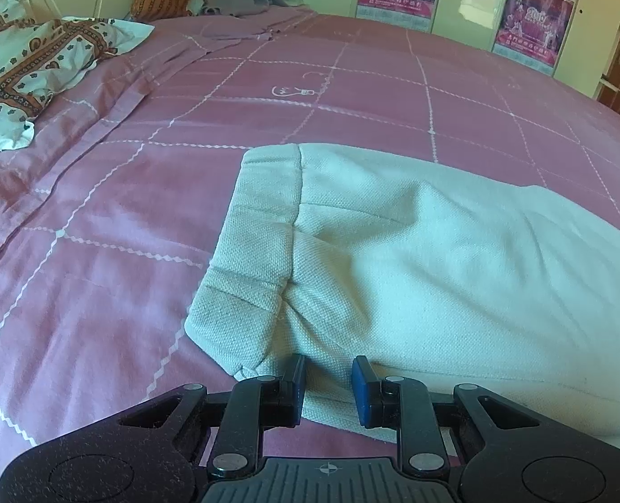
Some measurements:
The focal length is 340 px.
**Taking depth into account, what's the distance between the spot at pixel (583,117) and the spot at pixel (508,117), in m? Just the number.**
0.391

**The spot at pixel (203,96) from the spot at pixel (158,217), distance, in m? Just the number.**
0.252

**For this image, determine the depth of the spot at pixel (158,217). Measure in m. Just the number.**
0.249

